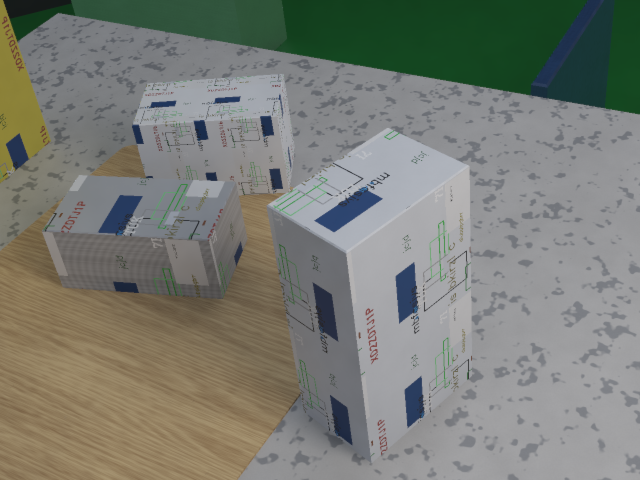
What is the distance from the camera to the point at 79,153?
886mm

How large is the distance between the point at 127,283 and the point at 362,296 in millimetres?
272

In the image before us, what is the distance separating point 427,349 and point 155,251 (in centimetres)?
22.3

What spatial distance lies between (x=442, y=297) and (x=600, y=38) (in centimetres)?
163.6

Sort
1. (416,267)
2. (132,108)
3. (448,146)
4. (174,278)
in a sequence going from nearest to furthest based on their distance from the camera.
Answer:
(416,267)
(174,278)
(448,146)
(132,108)

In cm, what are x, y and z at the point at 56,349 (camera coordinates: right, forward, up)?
(-18.7, 69.0, -7.8)

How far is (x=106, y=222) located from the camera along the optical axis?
0.702 metres

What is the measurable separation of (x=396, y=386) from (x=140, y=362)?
7.77 inches

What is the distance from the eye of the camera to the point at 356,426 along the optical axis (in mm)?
575

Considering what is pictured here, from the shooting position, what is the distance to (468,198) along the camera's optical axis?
53.7 centimetres

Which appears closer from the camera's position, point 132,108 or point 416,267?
point 416,267

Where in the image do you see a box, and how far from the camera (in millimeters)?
(147,235), 686 millimeters

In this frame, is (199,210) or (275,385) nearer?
(275,385)

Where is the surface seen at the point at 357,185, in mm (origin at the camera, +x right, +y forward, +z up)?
(20, 520, 29)

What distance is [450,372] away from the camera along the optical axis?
607 millimetres

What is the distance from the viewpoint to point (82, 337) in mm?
696

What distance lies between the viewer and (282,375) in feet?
2.123

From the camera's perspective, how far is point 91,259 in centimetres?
71.3
